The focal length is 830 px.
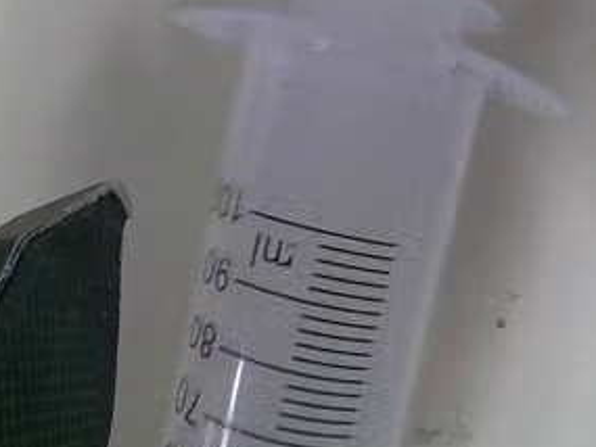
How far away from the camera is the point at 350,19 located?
106 mm

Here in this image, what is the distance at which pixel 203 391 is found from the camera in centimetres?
11.2

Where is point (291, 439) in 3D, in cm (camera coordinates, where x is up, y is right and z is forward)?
(-2.7, -0.1, 10.9)

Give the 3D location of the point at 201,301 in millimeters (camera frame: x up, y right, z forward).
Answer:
(-10, -13, 112)

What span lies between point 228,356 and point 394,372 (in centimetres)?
2.2

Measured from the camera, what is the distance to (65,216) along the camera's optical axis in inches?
3.47

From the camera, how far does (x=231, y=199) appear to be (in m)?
0.11

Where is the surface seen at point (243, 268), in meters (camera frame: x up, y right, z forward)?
(-0.006, -0.007, 0.109)

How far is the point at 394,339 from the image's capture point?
11.1 cm

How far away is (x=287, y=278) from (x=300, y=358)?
1.0 cm

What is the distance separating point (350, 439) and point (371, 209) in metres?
0.03

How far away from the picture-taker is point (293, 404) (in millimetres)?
109

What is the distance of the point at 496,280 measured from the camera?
0.12 metres

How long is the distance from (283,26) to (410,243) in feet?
0.11

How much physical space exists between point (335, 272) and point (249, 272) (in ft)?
0.04

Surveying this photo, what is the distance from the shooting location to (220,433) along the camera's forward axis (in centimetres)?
10.3

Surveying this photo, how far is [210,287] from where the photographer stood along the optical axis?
0.362ft
